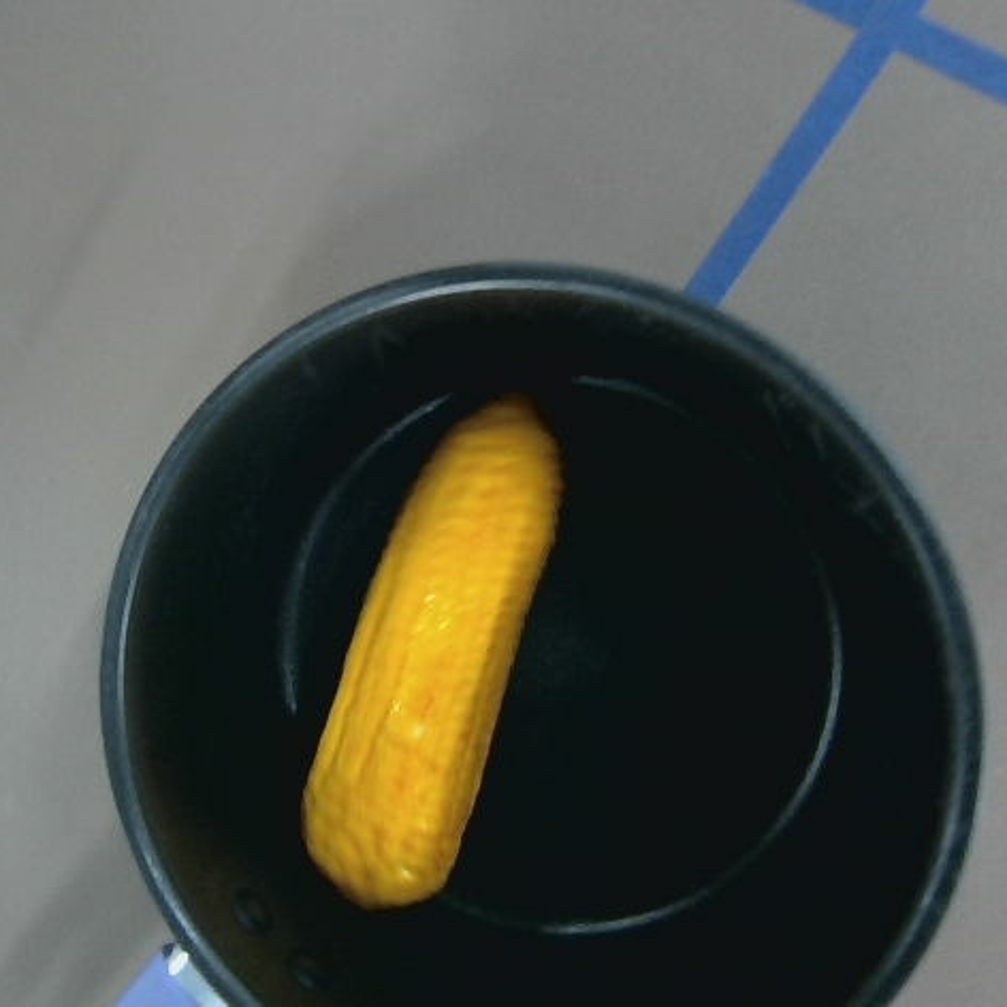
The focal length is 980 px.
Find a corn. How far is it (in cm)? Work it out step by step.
Pixel: (393, 784)
Edges: (356, 904), (511, 395)
Apparent span = √((511 - 356)² + (904 - 395)²) = 532 px
True span ≈ 13.8 cm
Distance from the camera = focal length · true span / apparent span = 980 · 13.8 / 532 = 25.4 cm
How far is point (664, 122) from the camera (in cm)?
27.0
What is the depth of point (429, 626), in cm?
24.4
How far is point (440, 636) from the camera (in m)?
0.244
